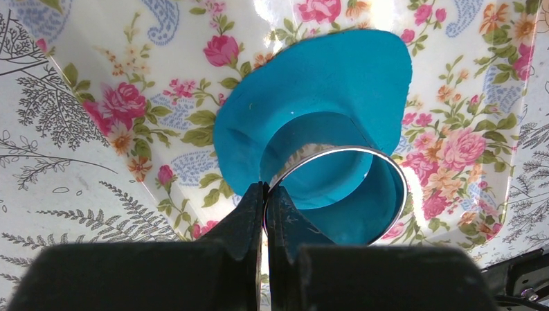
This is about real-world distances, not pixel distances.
The vector from point (10, 187) to point (92, 38) has a length of 10.1 centimeters.
Point (81, 112) lies at roughly 14.7 centimeters from the camera.
The distance between the lens and point (10, 187) is 16.2 centimeters.
Along the camera's viewing axis, point (471, 20) is 15.1 centimeters out.
The estimated depth of point (257, 113) from the camera is 15.5 centimeters.
